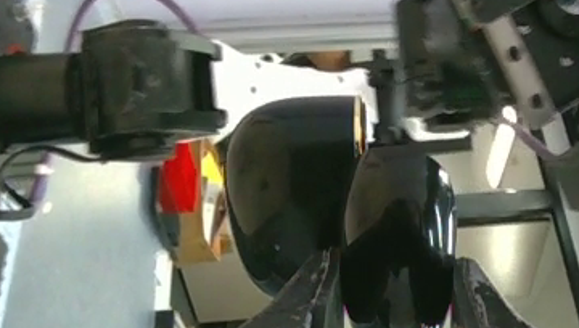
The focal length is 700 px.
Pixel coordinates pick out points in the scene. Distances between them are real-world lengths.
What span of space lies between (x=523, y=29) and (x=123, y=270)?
2.052 ft

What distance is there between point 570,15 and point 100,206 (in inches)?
22.22

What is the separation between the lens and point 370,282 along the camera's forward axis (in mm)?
129

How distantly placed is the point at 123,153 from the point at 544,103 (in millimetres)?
294

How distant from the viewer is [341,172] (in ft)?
0.457

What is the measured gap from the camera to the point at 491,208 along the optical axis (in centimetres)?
464.6

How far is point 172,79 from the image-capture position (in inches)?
17.95

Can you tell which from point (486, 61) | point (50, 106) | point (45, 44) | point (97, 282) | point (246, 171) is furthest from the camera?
point (97, 282)

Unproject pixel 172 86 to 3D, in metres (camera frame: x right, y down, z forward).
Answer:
(-0.071, -0.049, 0.456)

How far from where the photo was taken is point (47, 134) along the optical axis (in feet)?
1.570

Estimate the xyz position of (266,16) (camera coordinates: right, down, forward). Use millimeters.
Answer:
(-25, -180, 871)

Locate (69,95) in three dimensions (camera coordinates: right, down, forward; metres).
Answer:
(-0.138, -0.043, 0.470)

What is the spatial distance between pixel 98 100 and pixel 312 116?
0.336 metres

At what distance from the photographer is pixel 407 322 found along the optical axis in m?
0.128

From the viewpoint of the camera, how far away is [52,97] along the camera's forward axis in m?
0.470

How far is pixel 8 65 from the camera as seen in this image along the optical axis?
47.8cm

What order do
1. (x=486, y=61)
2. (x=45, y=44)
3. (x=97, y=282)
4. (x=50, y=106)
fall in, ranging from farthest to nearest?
(x=97, y=282) → (x=45, y=44) → (x=50, y=106) → (x=486, y=61)

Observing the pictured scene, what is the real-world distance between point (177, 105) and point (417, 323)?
34.9 cm

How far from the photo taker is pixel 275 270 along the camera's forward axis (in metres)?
0.147

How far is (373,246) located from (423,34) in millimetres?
286

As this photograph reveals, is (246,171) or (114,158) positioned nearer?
(246,171)
